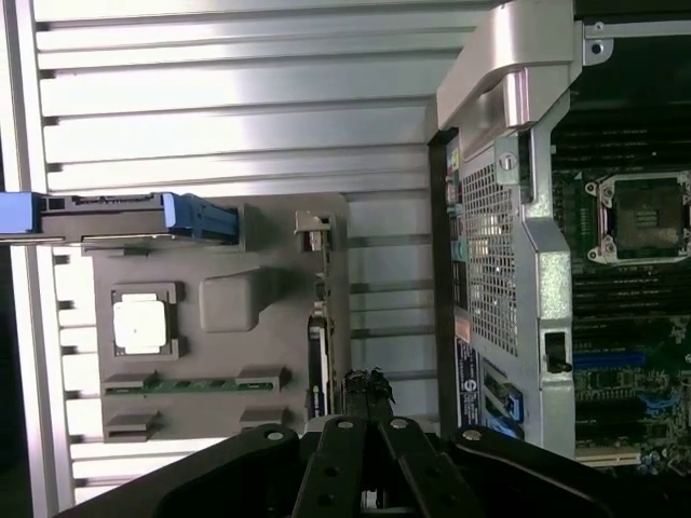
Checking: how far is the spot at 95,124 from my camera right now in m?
0.365 metres
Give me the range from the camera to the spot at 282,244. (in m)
0.361 metres
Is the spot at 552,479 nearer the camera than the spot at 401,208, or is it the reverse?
the spot at 552,479
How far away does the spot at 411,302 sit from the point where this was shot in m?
0.370 metres
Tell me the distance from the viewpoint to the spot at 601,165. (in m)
0.346 metres
